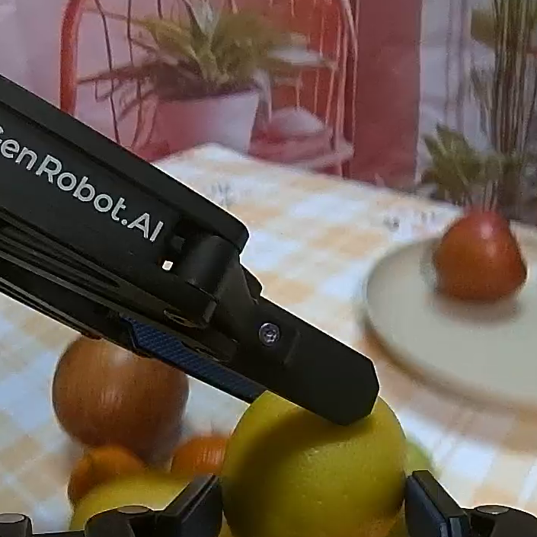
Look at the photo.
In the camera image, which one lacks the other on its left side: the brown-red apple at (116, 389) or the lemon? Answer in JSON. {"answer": "the brown-red apple"}
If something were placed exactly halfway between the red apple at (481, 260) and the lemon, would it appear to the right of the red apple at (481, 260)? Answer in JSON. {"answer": "no"}
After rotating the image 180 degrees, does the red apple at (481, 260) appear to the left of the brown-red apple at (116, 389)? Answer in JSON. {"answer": "yes"}
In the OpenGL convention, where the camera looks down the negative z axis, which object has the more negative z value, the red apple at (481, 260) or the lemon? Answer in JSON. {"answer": "the red apple"}
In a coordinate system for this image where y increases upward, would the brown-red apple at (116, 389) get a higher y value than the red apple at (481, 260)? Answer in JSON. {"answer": "no"}
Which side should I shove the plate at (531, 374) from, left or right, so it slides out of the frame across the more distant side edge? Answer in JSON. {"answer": "right"}
